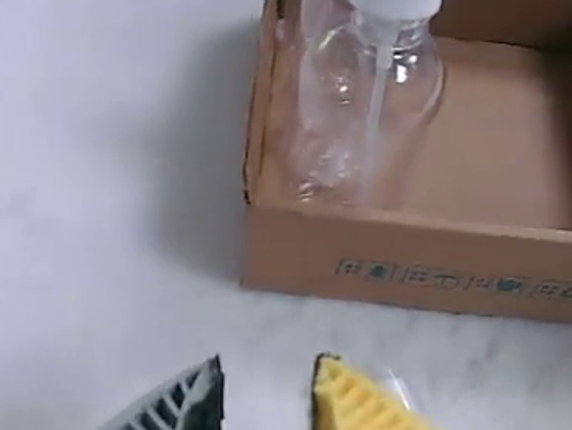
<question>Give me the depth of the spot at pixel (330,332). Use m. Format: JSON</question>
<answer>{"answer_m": 0.255}</answer>
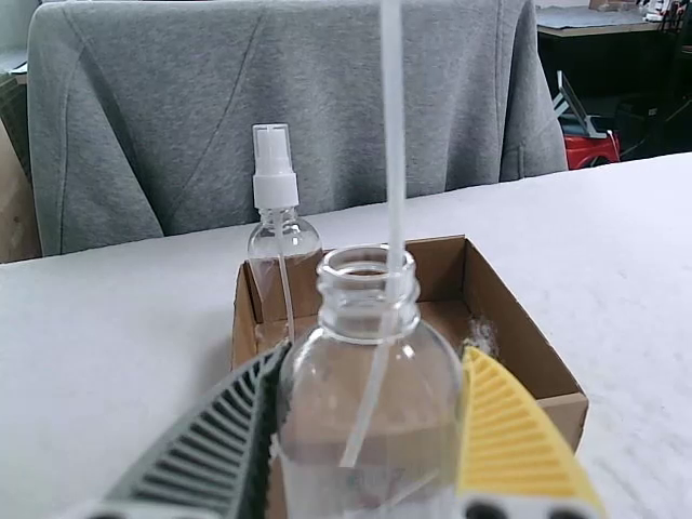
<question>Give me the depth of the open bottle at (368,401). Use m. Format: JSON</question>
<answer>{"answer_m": 0.097}</answer>
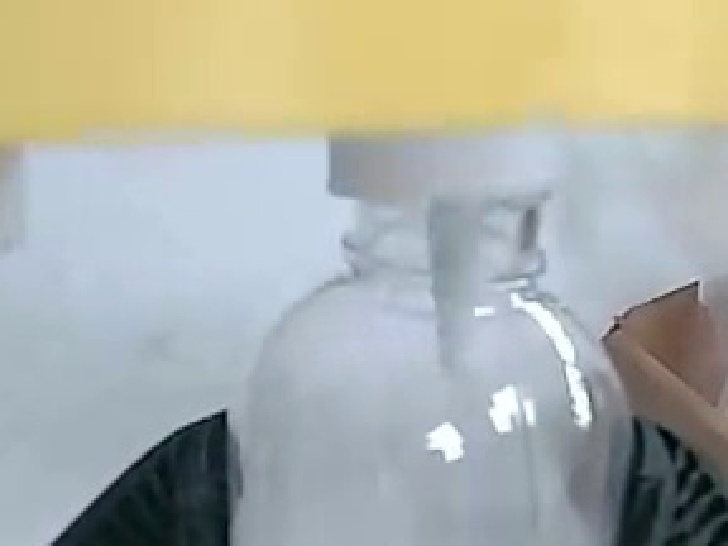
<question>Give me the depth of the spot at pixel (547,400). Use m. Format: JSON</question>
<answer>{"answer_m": 0.123}</answer>
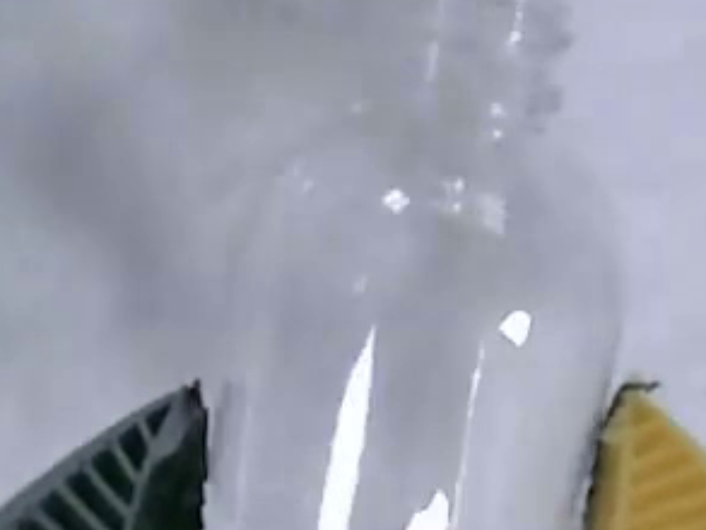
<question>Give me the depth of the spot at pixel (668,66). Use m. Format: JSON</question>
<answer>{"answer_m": 0.135}</answer>
